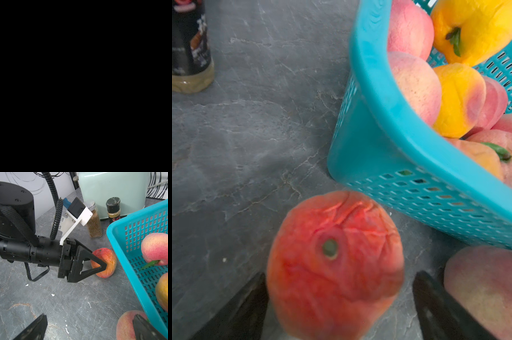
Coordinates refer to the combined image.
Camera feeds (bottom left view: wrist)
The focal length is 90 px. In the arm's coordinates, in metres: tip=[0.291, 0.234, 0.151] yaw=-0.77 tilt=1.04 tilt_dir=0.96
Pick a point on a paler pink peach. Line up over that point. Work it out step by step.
Paler pink peach: at (125, 324)
Spot straight below the gripper: (107, 314)
Error right in the image ~ 0.035 m
Error up in the image ~ -0.016 m
Image right, in the arm's axes = (cos(yaw), sin(yaw)) = (cos(-0.77), sin(-0.77)) = (0.718, -0.696)
Image up, in the arm's axes = (-sin(yaw), cos(yaw)) = (0.696, 0.718)
Move = error right * image right + error up * image up = 0.035 * (0.718, -0.696) + (-0.016) * (0.696, 0.718) = (0.014, -0.036) m
Goal = tip + move = (0.291, 0.234) + (0.014, -0.036) = (0.305, 0.198) m
Distance to move = sqrt(0.014**2 + (-0.036)**2) = 0.039 m
Lined up before moving (within 0.02 m)? 0.039 >= 0.02, so no
